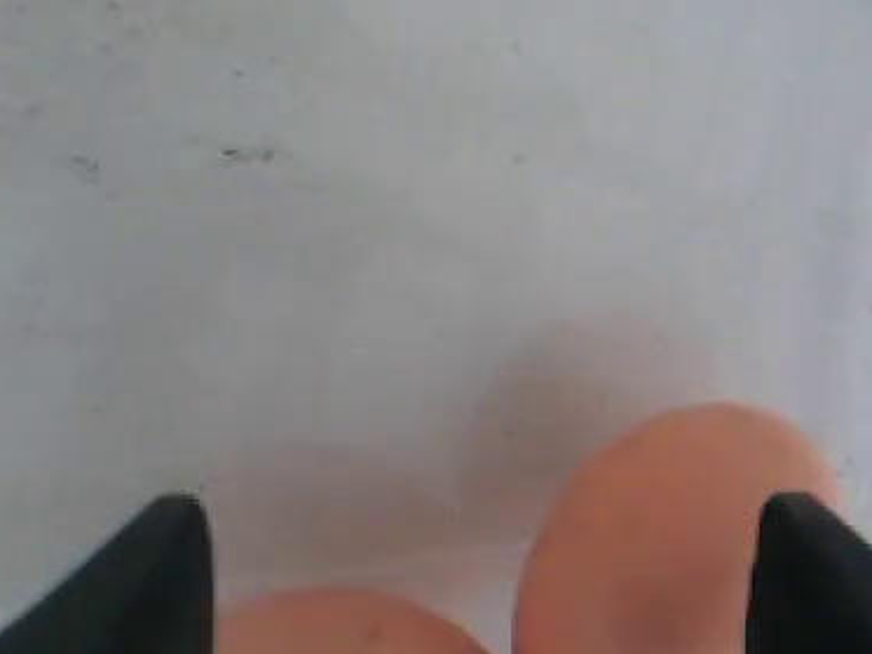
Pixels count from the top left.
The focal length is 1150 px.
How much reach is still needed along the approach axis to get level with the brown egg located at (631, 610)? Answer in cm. 1.2 cm
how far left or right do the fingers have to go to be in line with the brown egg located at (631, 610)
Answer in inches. 0.7 in right
